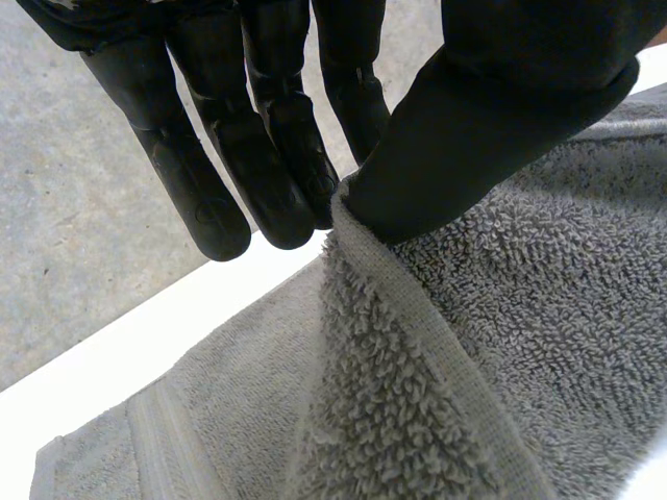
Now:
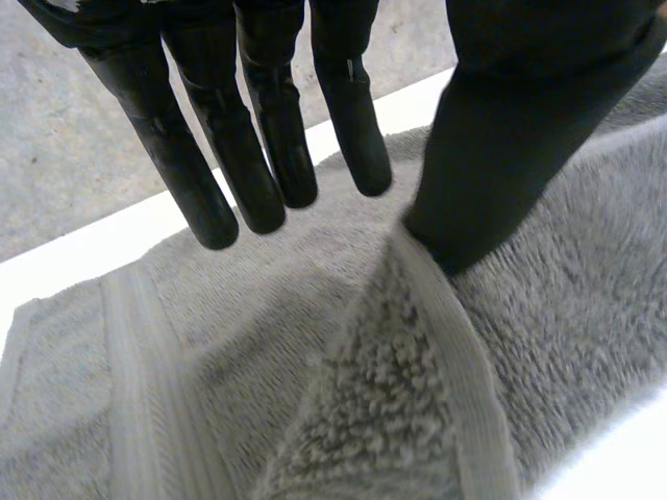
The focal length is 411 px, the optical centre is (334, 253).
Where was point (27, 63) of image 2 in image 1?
[34, 178]
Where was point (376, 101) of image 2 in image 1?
hidden
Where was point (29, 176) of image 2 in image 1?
[42, 288]
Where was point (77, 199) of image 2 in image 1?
[92, 303]
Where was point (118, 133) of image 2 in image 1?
[127, 231]
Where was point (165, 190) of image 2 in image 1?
[178, 279]
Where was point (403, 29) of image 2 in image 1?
[393, 86]
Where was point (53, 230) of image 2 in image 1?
[70, 338]
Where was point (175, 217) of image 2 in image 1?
[193, 309]
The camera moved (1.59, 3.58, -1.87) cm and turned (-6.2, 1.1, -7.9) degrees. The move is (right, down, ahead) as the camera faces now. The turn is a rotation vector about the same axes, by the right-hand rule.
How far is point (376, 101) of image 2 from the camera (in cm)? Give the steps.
Same point in image 1: hidden, so can't triangulate
Depth by eye ≈ 75.2 cm
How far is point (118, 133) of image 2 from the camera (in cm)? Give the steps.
Same point in image 1: (127, 231)
Lens distortion: small
Corrected for the turn = (127, 231) rotated by (6.2, -1.1, 7.9) degrees = (122, 156)
Disparity in y = 156 - 133 = 23 px
Pixels from centre = 156 - 253 = -97 px
Depth = (focal length · move down - pixels from centre · move ahead) / disparity = (411 · 3.58 - (-97) · (-1.87)) / 23 = (1471.38 - 181.39) / 23 = 1289.99 / 23 = 56.1 cm
